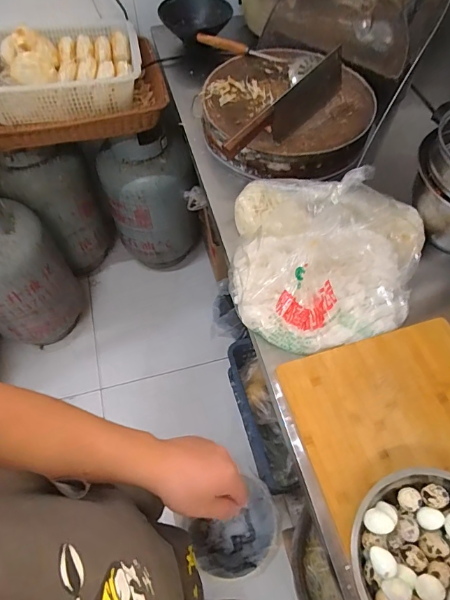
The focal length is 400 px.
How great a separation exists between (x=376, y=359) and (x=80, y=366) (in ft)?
3.53

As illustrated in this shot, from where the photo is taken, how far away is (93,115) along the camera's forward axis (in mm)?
1005

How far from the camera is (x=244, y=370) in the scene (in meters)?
1.18

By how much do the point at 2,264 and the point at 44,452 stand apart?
82.3 centimetres

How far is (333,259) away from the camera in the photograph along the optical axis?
0.66m

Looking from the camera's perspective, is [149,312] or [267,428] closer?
[267,428]

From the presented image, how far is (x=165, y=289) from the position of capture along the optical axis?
1.56m

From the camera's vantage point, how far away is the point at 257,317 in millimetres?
633

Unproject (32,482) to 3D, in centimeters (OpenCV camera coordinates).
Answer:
(-15.1, 14.3, 31.3)

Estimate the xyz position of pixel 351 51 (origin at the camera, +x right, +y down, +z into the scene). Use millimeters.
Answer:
(306, -599, 963)

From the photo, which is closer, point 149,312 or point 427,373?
point 427,373

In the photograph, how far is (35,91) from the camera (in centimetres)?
90.4

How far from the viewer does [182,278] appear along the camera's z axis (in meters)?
1.57

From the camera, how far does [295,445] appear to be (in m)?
0.56

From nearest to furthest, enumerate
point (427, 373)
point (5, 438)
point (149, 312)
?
point (5, 438) < point (427, 373) < point (149, 312)

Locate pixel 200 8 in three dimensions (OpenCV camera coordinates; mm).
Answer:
(-63, -735, 1009)

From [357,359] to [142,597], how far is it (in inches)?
16.67

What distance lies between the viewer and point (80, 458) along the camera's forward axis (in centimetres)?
36.7

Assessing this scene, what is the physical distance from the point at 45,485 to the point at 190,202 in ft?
3.43

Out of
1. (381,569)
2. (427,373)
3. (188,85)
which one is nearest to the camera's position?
(381,569)

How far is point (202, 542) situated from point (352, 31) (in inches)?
52.31

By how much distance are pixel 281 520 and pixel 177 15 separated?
134.4 centimetres

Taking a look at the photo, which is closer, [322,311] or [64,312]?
[322,311]
